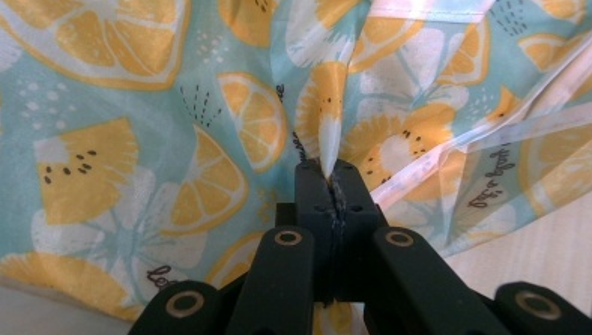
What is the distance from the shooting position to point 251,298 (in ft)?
0.181

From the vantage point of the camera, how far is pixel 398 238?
0.242 ft

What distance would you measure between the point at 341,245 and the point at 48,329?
9.8cm

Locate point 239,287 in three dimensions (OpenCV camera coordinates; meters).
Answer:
(-0.012, 0.025, 0.067)

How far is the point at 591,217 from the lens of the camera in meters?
0.117

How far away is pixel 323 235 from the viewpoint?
81 millimetres

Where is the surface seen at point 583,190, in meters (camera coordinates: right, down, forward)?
(0.092, 0.007, 0.104)

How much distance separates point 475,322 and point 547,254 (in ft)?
0.294

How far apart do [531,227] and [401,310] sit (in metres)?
0.087

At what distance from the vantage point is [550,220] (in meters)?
0.116

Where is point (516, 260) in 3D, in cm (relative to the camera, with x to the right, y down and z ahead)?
(7.7, 3.3, 11.4)

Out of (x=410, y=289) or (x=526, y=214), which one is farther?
(x=526, y=214)

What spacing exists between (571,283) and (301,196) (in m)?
0.104

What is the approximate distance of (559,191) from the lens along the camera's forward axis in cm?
9.9

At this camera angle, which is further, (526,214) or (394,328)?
(526,214)

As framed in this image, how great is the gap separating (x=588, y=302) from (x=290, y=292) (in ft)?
0.392

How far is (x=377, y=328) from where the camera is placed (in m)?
0.073

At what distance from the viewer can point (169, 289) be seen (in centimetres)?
6.0

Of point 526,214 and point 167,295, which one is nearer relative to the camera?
point 167,295

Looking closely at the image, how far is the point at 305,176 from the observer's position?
0.316ft
